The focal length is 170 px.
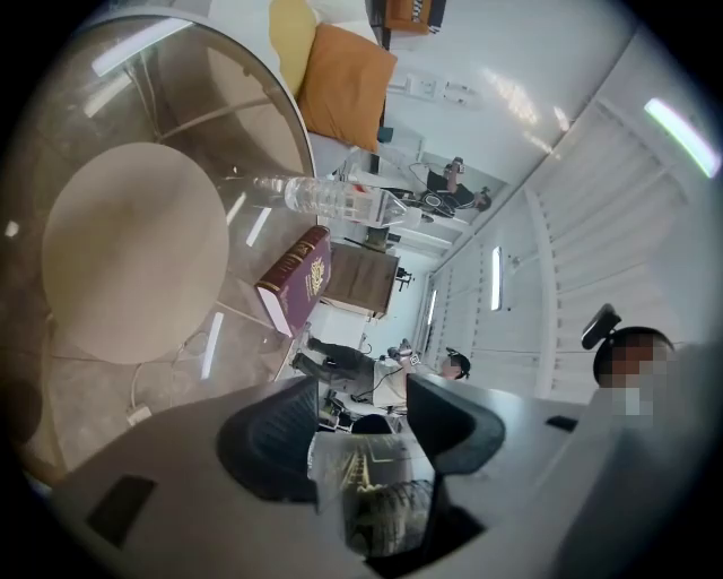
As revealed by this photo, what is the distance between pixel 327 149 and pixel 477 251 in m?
4.710

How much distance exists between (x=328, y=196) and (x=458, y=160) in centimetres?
228.1

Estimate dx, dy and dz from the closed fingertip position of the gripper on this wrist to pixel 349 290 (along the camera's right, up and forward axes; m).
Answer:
(-0.123, 0.058, 1.248)

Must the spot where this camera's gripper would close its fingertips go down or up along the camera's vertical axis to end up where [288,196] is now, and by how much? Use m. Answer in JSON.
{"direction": "up", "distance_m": 0.223}

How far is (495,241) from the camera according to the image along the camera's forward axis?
127.55 inches

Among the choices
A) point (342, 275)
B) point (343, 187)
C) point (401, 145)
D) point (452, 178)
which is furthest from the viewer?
point (401, 145)

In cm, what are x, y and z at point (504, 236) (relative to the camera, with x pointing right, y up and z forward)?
(296.4, 113.6, 291.8)

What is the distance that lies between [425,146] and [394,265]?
8.933ft

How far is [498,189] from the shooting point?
9.042ft

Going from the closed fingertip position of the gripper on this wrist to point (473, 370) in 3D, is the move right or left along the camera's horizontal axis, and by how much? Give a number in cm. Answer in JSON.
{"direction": "right", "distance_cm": 226.2}

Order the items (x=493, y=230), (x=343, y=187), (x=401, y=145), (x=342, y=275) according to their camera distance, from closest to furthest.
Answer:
(x=343, y=187) → (x=342, y=275) → (x=401, y=145) → (x=493, y=230)

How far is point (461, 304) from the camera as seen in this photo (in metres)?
4.264

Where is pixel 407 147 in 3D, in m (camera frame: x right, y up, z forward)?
(0.706, 2.336, 2.258)

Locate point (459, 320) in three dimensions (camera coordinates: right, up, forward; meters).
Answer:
(2.535, -0.799, 4.165)

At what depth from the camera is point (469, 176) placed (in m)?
2.770

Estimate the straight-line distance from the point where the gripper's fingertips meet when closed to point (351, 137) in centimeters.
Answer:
86.7

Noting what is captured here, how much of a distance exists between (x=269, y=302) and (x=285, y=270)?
6.3 centimetres

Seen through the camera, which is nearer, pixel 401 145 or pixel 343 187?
pixel 343 187

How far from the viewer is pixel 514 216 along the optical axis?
2.606 m

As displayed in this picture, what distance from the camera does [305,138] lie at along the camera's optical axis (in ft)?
0.841

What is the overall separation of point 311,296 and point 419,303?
5.668m

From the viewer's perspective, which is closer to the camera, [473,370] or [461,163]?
[461,163]

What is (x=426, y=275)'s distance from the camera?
5690 millimetres

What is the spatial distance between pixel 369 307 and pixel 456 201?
1.582 m

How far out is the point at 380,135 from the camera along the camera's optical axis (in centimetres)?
214.9

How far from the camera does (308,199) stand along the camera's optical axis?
0.260 m

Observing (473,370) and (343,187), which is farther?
(473,370)
